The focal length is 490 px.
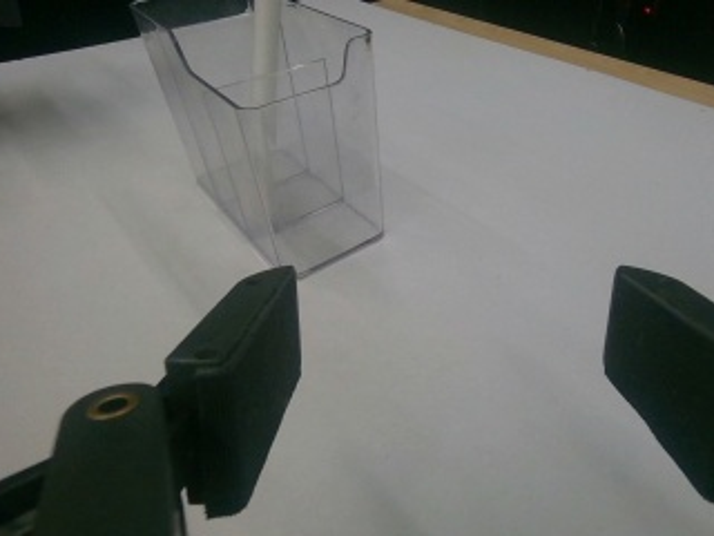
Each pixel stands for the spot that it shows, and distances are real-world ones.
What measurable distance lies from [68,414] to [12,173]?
345 mm

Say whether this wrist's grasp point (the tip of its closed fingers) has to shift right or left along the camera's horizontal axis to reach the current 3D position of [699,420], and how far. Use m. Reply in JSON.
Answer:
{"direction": "right", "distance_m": 0.033}

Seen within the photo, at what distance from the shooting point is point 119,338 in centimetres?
21.7

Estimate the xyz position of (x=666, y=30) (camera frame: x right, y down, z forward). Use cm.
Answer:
(121.4, -93.5, 178.8)

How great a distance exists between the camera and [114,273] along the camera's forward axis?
253 mm

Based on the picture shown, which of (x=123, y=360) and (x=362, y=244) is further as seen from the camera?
(x=362, y=244)

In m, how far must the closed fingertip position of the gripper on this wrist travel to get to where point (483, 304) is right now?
0.111

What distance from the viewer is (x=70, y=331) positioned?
0.733ft

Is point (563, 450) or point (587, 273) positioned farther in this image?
point (587, 273)

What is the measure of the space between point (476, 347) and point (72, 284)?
7.69 inches

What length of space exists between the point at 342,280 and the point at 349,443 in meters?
0.085

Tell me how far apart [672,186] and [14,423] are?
34.0 cm

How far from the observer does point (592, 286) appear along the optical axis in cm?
21.7

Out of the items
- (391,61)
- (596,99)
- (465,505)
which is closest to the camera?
(465,505)

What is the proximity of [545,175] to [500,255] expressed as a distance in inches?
3.40

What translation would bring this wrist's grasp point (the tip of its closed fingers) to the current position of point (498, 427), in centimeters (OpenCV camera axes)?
(3.2, 5.1, 5.8)

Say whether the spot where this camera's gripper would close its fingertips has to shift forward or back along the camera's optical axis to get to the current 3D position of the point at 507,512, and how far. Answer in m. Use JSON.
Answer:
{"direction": "forward", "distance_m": 0.036}

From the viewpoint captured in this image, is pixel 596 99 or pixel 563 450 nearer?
pixel 563 450

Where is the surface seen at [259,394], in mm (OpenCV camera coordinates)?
(-15, 20, 77)

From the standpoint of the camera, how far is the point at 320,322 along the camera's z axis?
0.706 feet

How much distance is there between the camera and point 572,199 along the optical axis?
27.0cm

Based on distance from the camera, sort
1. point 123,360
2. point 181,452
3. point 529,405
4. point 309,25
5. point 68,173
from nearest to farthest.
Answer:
point 181,452 → point 529,405 → point 123,360 → point 309,25 → point 68,173

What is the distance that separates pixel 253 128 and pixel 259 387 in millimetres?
129

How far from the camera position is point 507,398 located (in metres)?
0.177

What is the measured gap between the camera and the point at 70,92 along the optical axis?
44.4cm

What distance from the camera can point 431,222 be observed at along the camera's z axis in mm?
265

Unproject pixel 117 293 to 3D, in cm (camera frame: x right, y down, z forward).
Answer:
(-11.3, 1.2, 24.1)
